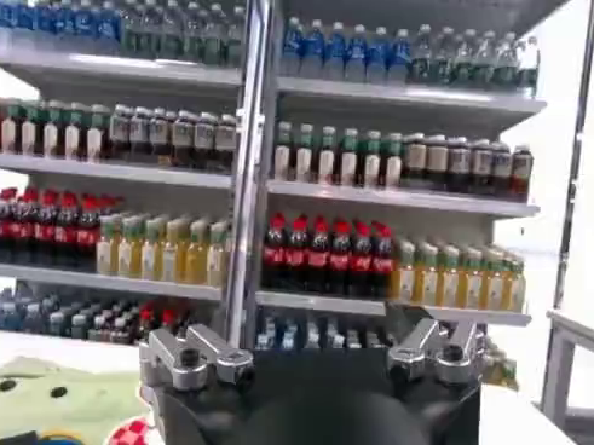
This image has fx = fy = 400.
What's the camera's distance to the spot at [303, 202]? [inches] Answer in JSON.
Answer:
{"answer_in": 61.4}
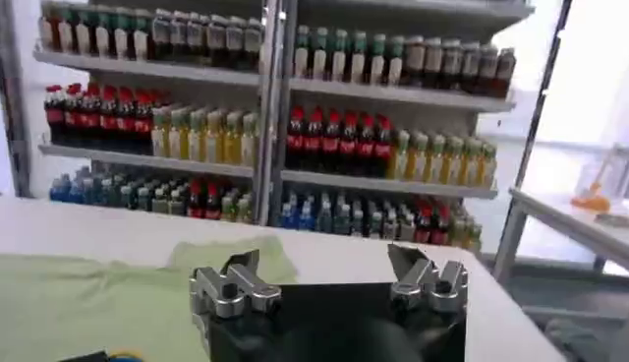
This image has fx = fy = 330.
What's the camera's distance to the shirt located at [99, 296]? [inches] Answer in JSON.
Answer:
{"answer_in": 15.0}
